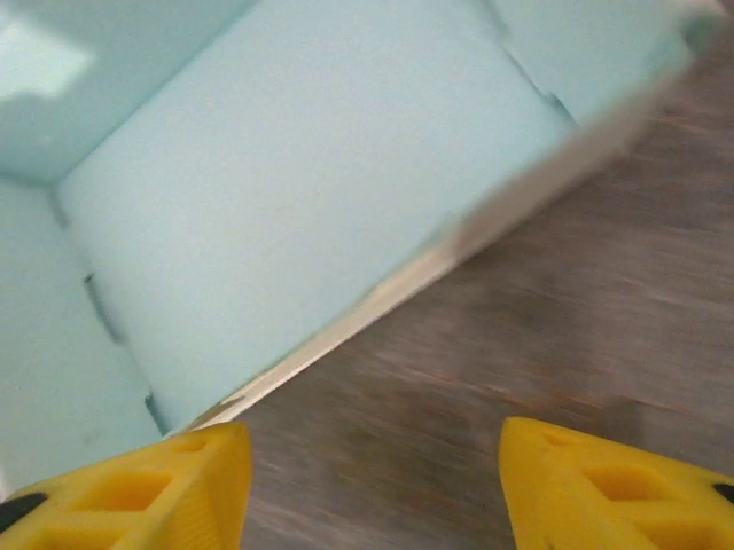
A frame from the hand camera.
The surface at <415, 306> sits 11.2 centimeters from the camera.
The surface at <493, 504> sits 10.3 centimeters from the camera.
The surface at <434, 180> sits 11.0 centimeters from the camera.
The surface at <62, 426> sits 10.2 centimeters from the camera.
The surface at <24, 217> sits 13.5 centimeters from the camera.
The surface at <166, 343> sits 13.1 centimeters from the camera.
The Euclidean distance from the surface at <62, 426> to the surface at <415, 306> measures 8.7 centimeters.
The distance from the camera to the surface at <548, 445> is 7.7 centimeters.
